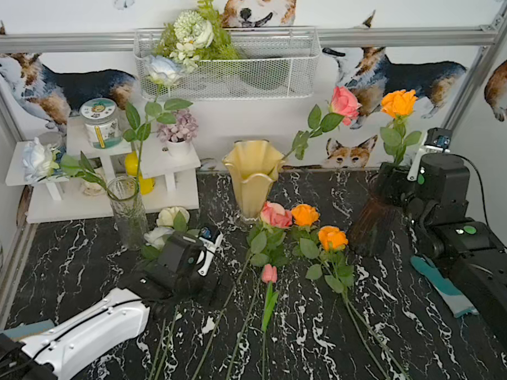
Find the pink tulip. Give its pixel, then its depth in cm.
(270, 273), 98.8 cm
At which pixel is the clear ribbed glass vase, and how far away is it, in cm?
(129, 211), 96.9 cm
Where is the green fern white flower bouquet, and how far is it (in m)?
(197, 35), 0.790 m
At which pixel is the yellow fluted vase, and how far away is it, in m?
(253, 167), 1.032 m
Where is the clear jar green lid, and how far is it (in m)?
(103, 128), 0.931 m
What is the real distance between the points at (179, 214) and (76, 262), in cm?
28.7
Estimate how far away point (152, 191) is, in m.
1.168
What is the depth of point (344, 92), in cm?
85.0
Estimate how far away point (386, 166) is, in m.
0.724
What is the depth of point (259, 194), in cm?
99.0
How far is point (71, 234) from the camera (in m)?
1.103
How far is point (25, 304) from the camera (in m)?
0.976
